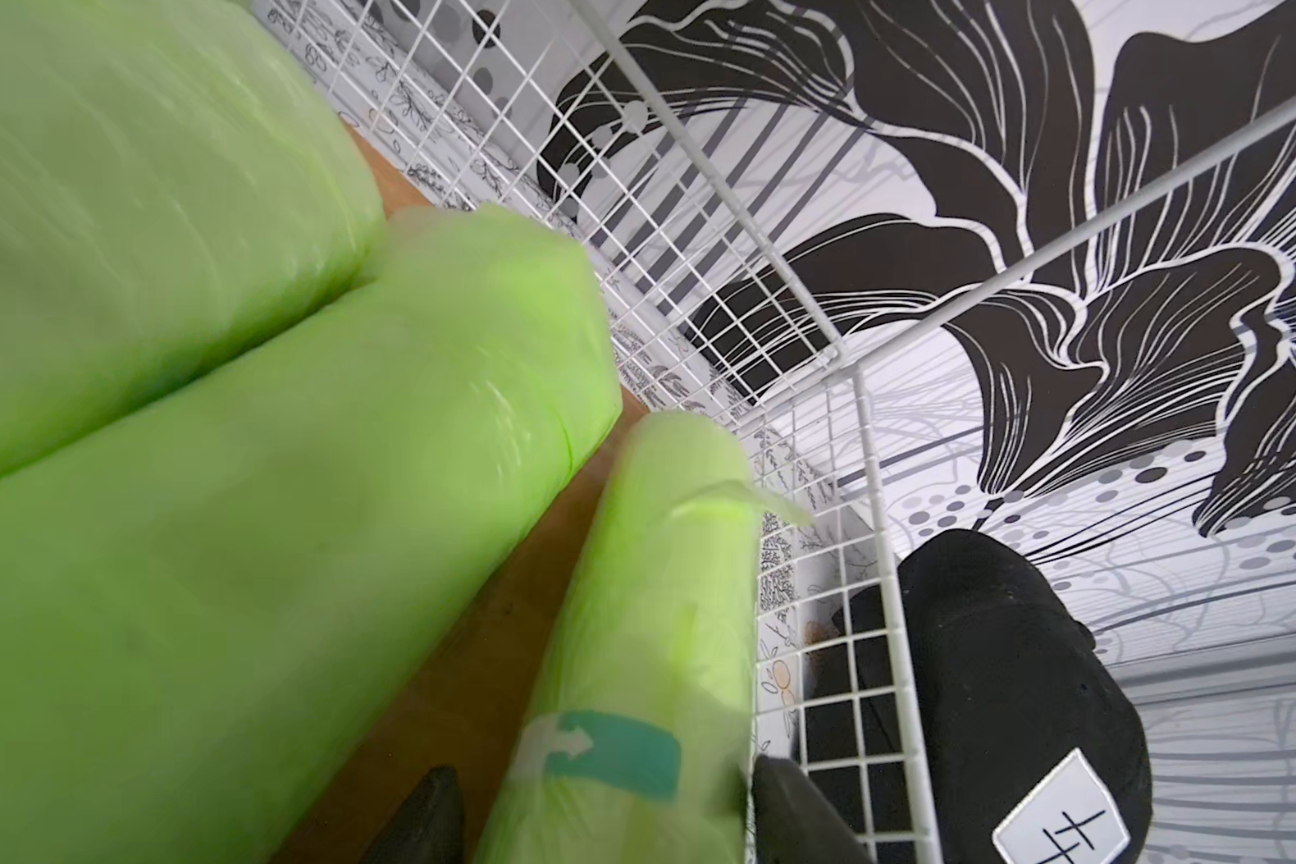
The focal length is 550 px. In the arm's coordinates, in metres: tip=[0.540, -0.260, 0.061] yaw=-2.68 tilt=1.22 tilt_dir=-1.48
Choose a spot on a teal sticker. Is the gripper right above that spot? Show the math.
Teal sticker: at (614, 756)
Where the gripper would land: (604, 783)
Gap right in the picture ≈ -0.012 m
Gap up in the picture ≈ 0.001 m
Picture right, in the arm's axes = (cos(yaw), sin(yaw)) = (cos(-2.68), sin(-2.68)) = (-0.895, -0.445)
Picture up, in the arm's axes = (-sin(yaw), cos(yaw)) = (0.445, -0.895)
Move = gap right * picture right + gap up * picture up = -0.012 * (-0.895, -0.445) + 0.001 * (0.445, -0.895) = (0.011, 0.004) m
Goal = tip + move = (0.540, -0.260) + (0.011, 0.004) = (0.551, -0.256) m
Length of the move = sqrt(0.011^2 + 0.004^2) = 0.012 m
Lined up (within 0.02 m)? 0.012 < 0.02, so yes
